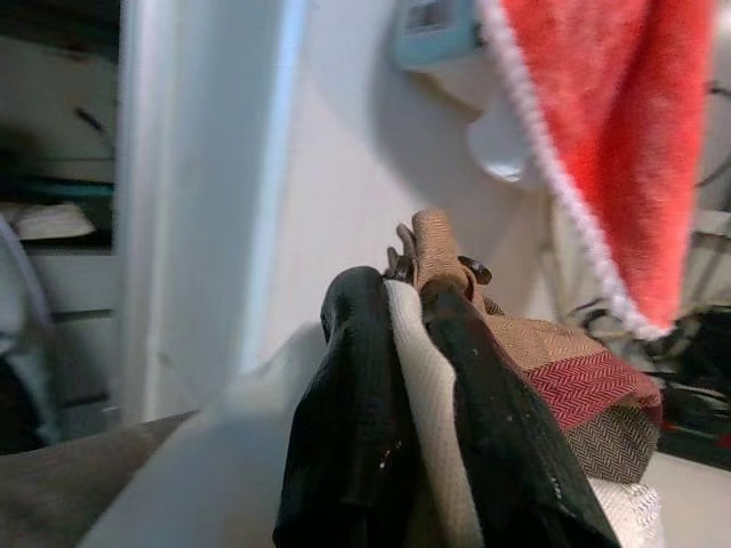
The spot at <304, 251>: how much farther than the spot at <422, 360> (m)?

~0.177m

The spot at <648, 438>: more than 0.3m from the lens or not?

nope

Can you tell how far the red towel @ <617, 137> is from the camera (m)?

~0.226m

